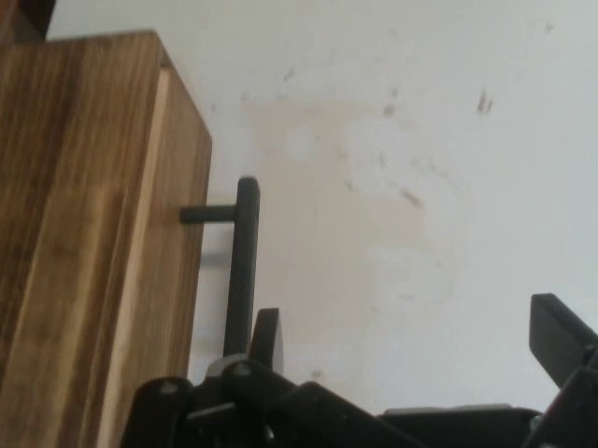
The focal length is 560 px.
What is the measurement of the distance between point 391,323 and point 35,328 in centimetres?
23.8

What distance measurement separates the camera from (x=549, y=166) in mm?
455

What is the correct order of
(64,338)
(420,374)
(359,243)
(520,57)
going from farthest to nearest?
(520,57) → (359,243) → (420,374) → (64,338)

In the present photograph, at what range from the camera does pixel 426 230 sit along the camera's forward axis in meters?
0.45

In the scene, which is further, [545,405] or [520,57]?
[520,57]

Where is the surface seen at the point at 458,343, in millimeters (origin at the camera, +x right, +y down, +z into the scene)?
(113, 85, 404)

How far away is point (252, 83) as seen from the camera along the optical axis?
0.54 m

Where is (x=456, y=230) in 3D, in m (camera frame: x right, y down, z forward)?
(0.122, 0.005, 0.442)

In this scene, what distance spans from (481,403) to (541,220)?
14.8 centimetres

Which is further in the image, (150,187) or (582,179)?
(582,179)

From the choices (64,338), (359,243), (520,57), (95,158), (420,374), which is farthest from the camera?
(520,57)

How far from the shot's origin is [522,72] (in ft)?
1.64

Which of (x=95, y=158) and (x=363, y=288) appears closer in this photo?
(x=95, y=158)

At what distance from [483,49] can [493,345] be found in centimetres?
27.3

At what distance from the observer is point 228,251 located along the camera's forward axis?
1.512 ft

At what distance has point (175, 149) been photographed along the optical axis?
40.0 centimetres

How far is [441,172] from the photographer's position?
1.530 ft

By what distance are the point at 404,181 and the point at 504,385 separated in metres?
0.17

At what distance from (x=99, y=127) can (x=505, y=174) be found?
30.9 cm

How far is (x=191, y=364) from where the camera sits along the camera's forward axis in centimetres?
42.2

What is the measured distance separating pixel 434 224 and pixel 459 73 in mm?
153

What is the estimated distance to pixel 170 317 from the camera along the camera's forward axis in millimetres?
380

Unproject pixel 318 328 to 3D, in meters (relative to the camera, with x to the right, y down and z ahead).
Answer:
(0.014, 0.078, 0.422)
